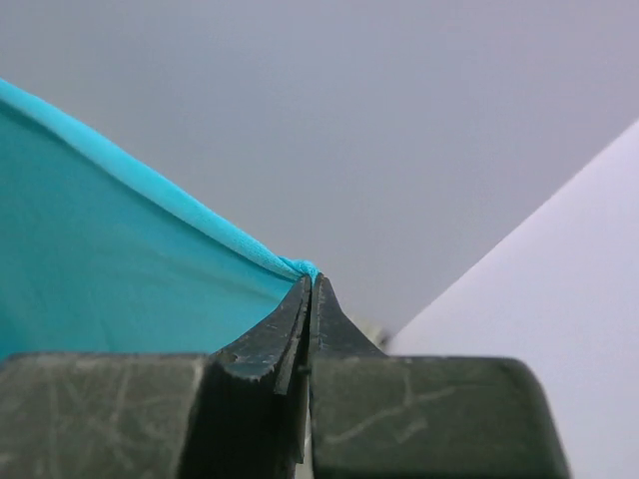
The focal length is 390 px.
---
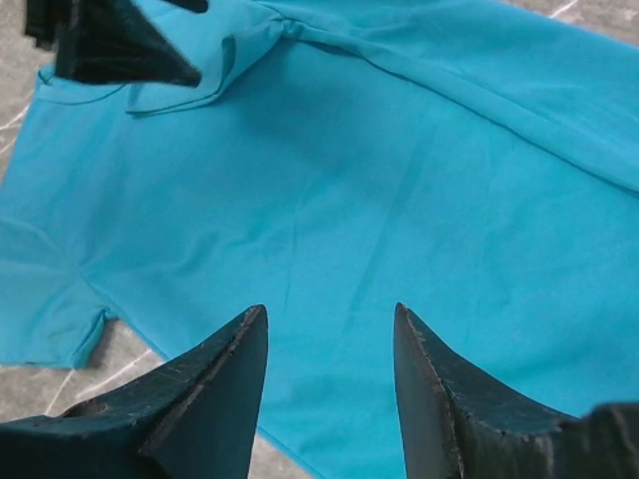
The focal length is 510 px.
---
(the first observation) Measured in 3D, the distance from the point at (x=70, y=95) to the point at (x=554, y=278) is 74.1 centimeters.
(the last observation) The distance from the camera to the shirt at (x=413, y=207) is 35.3 centimeters.
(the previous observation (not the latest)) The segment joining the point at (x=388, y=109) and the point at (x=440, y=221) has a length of 19.7 centimeters.
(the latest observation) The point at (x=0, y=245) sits 46.3 centimeters from the camera.
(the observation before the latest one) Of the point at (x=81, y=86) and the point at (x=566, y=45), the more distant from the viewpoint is the point at (x=81, y=86).
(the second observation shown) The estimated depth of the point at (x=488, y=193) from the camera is 33.9 centimeters.
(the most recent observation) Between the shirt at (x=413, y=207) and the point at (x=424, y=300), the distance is 6.6 centimeters.
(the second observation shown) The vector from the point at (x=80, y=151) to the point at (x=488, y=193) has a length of 35.3 centimeters.
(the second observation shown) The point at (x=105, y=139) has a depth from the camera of 45.5 centimeters.
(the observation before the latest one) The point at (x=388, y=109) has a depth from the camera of 52.1 centimeters.
